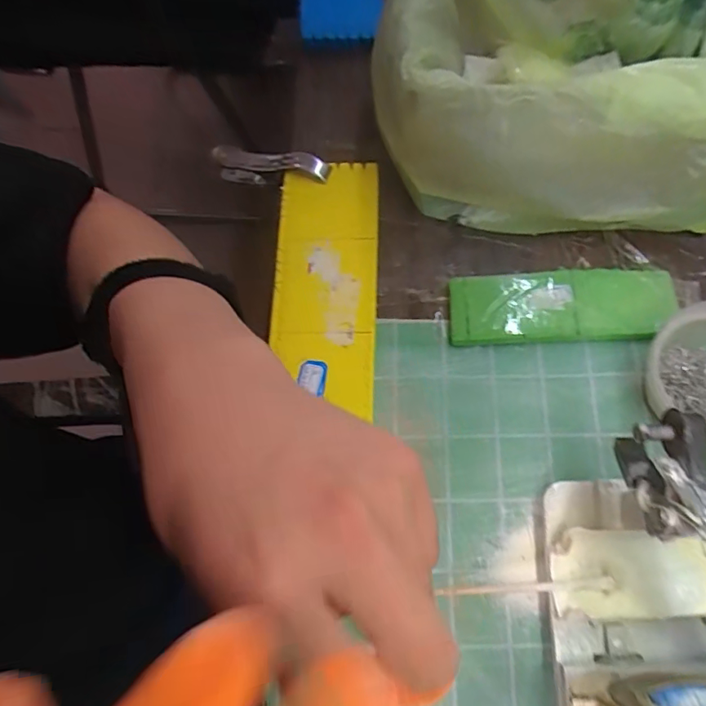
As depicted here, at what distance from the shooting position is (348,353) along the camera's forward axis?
38.6cm

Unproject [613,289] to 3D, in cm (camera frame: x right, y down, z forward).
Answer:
(20.9, -5.0, 36.8)

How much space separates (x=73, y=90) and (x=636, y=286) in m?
1.02

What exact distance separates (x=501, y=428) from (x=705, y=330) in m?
0.17

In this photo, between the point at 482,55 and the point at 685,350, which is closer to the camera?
the point at 685,350

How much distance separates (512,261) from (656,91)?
5.87 inches

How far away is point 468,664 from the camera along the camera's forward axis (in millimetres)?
303

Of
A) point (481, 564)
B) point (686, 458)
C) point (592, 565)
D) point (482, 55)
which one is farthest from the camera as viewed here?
point (482, 55)

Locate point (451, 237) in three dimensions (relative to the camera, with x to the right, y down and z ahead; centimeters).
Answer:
(9.0, -9.9, 42.5)

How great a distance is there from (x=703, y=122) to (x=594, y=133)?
72 millimetres

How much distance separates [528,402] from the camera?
36.0 cm

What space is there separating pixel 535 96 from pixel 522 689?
394 millimetres

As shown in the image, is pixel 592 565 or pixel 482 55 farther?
pixel 482 55

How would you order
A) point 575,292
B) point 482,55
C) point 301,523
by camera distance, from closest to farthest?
point 301,523, point 575,292, point 482,55

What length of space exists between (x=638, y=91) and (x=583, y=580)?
32.1cm

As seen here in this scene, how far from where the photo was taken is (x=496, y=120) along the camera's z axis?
34.7 centimetres

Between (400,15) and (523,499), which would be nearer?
(523,499)

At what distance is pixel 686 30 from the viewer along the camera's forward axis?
0.37 meters

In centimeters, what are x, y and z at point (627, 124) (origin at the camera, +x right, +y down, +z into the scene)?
(18.8, -15.4, 32.1)

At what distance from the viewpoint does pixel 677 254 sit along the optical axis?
392mm

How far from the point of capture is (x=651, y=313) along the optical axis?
35.3 centimetres

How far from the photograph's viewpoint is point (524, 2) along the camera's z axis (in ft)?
1.28

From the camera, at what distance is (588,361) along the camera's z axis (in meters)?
0.36
